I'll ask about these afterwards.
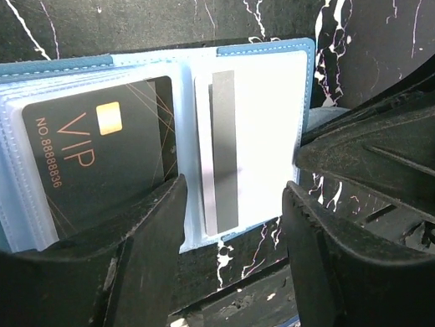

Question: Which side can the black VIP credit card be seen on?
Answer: left

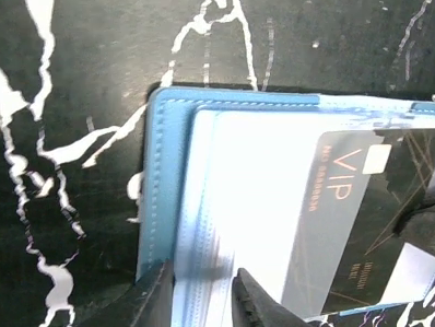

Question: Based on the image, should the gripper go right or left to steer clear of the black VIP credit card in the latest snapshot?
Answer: left

